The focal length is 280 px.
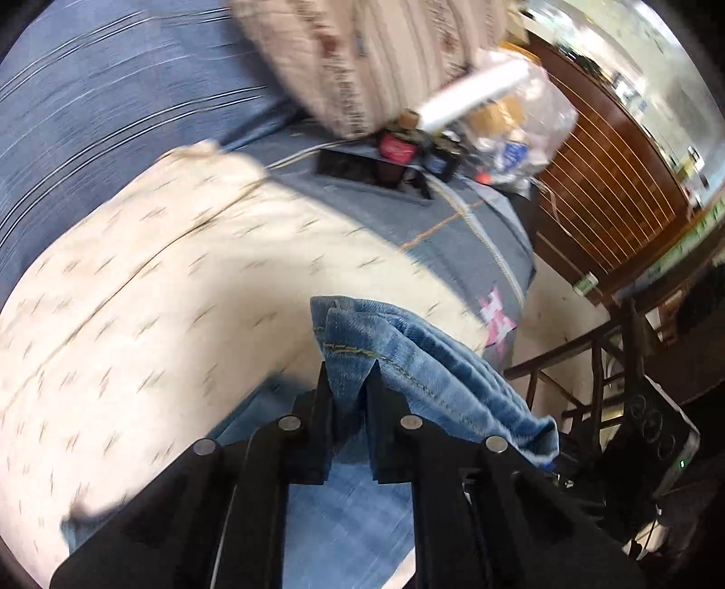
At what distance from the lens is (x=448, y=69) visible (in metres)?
0.316

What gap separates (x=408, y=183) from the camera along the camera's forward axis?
35.7 cm

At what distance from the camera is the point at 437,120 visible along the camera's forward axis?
34.0 centimetres

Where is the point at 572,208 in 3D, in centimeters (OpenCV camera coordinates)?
(96.0, -38.7, 87.8)

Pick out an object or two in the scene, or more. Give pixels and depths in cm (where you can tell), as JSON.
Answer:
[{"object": "cream speckled blanket", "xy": [150, 290], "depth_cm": 19.3}, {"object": "clear plastic bag", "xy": [521, 118]}, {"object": "striped pillow", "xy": [363, 50]}, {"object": "blue striped sheet", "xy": [113, 86]}, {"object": "pants", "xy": [422, 363], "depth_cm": 11.7}]

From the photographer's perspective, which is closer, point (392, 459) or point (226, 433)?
point (392, 459)

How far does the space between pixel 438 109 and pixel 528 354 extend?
0.891 meters

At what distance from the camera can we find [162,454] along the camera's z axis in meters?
0.149

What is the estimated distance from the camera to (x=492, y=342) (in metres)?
0.287

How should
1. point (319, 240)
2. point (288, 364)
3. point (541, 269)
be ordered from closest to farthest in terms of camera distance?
point (288, 364) < point (319, 240) < point (541, 269)

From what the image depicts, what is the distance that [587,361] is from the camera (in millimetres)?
934

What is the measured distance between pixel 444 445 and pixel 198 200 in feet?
0.913

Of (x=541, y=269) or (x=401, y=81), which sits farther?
(x=541, y=269)

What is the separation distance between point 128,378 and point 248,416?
10.9 centimetres

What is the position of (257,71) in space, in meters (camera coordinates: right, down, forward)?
(-0.121, -0.293, 0.259)

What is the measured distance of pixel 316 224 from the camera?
0.902 ft

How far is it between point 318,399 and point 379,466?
0.107 ft

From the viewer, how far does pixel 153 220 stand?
0.216m
